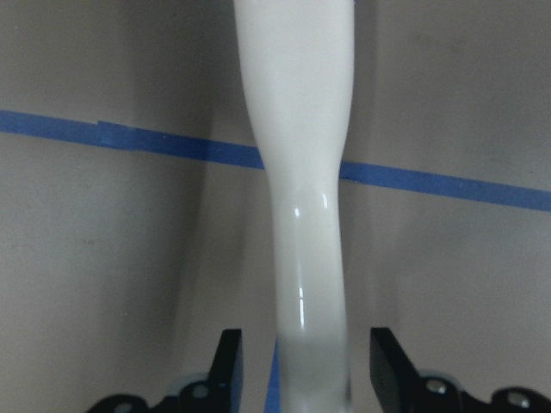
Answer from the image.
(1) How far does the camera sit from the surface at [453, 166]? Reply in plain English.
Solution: Looks like 7.6 inches.
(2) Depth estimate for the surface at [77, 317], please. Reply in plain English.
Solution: Its depth is about 8.0 inches.
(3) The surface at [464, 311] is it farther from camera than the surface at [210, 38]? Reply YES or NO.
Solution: YES
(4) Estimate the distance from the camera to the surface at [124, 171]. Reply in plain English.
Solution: Estimated at 7.4 inches.
